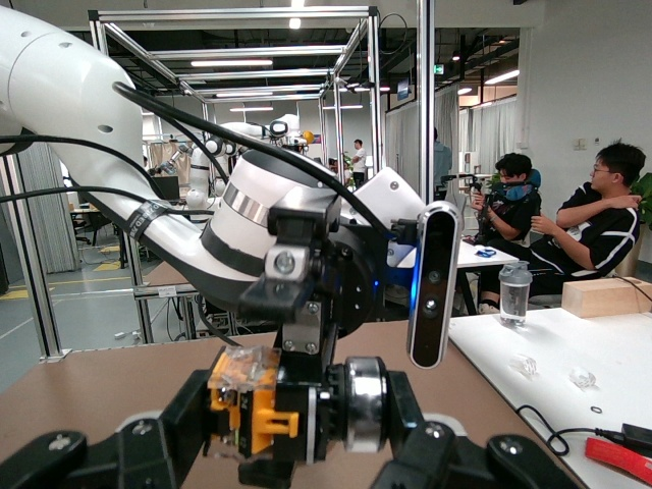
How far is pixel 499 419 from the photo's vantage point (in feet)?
2.63

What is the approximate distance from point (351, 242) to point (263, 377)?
0.14 m

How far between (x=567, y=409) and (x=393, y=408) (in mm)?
889

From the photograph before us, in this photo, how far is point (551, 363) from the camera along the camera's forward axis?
1.00m

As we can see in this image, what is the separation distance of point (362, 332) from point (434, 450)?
3.792ft

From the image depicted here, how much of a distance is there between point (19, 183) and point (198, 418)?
1.24 m

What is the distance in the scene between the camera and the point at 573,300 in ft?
4.25

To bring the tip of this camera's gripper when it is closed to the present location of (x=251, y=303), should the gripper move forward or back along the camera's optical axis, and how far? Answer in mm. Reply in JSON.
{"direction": "back", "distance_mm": 18}

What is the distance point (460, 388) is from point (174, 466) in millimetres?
925

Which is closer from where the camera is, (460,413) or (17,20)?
(17,20)

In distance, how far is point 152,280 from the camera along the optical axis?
6.160ft

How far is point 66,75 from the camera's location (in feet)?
1.08

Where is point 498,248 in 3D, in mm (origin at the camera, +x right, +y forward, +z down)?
(1039, 2402, 11)

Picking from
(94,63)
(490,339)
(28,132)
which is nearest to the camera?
(94,63)

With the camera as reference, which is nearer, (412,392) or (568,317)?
(412,392)

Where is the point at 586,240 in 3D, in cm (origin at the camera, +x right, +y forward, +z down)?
(152.0, 230.6, -3.2)

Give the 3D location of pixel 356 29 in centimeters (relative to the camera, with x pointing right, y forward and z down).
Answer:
(13.4, 191.8, -106.4)

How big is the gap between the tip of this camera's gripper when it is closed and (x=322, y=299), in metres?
0.04

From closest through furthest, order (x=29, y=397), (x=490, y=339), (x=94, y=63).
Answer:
(x=94, y=63) < (x=29, y=397) < (x=490, y=339)

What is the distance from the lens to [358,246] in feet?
0.87

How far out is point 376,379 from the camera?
0.14m

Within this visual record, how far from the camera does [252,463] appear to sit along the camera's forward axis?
171 mm

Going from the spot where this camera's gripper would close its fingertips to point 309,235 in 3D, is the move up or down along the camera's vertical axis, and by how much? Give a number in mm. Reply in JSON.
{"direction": "up", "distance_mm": 64}

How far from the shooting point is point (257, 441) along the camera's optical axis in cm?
12.7

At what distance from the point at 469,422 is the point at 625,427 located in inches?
11.13

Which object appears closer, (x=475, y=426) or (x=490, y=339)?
(x=475, y=426)

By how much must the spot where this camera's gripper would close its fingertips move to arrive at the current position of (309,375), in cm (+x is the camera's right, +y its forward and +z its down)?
(0.4, -2.9, -1.6)
